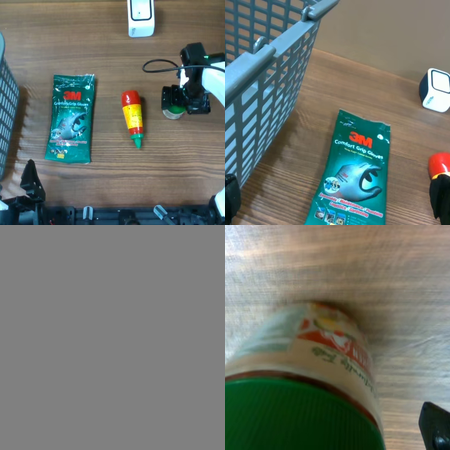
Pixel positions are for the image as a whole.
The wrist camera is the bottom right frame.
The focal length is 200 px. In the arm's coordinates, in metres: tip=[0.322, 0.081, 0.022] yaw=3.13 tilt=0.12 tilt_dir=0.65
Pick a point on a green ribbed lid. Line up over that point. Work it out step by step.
Green ribbed lid: at (274, 419)
Going straight down, the gripper lands at: (327, 364)
Offset right in the picture ≈ -0.008 m
Offset up in the picture ≈ 0.034 m (measured in the arm's xy plane; from this camera angle, the point appears below the landing spot)
Picture right, in the arm's axes = (cos(yaw), sin(yaw)) = (cos(3.13), sin(3.13)) = (-1.000, 0.012)
Picture up, in the arm's axes = (-sin(yaw), cos(yaw)) = (-0.012, -1.000)
Move = offset right * picture right + offset up * picture up = -0.008 * (-1.000, 0.012) + 0.034 * (-0.012, -1.000) = (0.008, -0.034) m
Target = tip + move = (0.322, 0.081) + (0.008, -0.034) = (0.330, 0.047) m
Length of the move = sqrt(0.008^2 + (-0.034)^2) = 0.035 m
Lined up before moving (within 0.02 m)? 0.035 >= 0.02, so no
